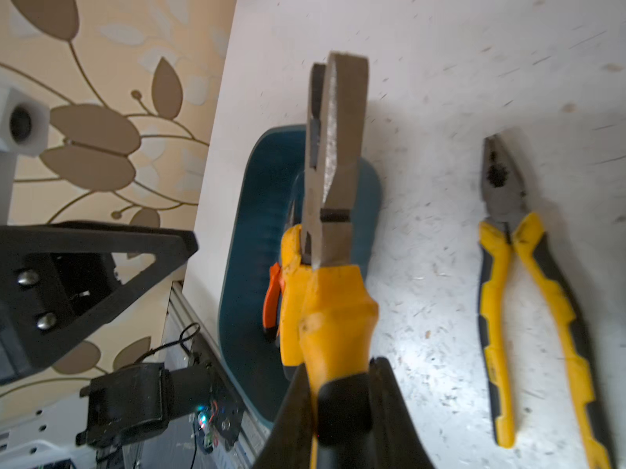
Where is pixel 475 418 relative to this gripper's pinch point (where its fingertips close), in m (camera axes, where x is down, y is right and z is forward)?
(0.062, 0.091, 0.069)

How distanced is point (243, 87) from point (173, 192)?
31.8 centimetres

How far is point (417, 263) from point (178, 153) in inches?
24.71

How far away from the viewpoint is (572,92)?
0.453 ft

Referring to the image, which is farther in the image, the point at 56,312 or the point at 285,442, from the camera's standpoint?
the point at 56,312

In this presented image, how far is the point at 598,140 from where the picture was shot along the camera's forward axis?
0.13 meters

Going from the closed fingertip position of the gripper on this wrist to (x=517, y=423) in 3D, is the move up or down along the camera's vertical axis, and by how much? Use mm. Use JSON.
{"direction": "down", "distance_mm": 56}

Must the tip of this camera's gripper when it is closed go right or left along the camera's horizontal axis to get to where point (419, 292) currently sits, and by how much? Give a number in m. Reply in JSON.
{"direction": "right", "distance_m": 0.069}

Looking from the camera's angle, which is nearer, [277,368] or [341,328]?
[341,328]

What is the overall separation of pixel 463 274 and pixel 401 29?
0.21 metres

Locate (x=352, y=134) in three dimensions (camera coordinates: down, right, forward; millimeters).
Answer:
(-24, 11, 67)

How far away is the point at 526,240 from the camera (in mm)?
138

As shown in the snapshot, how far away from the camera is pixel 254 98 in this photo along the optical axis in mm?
432

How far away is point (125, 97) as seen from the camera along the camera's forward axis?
0.57 meters

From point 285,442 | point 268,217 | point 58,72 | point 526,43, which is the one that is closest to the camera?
point 285,442

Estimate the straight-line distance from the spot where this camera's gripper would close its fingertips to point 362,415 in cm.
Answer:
2.2

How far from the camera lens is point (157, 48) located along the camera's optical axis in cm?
58.7

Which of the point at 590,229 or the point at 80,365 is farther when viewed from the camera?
the point at 80,365

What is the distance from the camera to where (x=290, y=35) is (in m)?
0.37

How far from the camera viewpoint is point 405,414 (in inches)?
2.65

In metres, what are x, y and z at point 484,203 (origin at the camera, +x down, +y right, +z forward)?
(-0.018, 0.109, 0.157)

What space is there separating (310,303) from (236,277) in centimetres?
27.3

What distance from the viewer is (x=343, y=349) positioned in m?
0.07

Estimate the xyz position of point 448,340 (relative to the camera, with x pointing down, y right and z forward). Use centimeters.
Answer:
(7.0, 9.7, 17.9)

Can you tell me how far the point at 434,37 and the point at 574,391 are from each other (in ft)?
0.80

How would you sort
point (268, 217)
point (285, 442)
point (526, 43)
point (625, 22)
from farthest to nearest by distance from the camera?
point (268, 217), point (526, 43), point (625, 22), point (285, 442)

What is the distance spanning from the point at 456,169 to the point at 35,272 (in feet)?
0.83
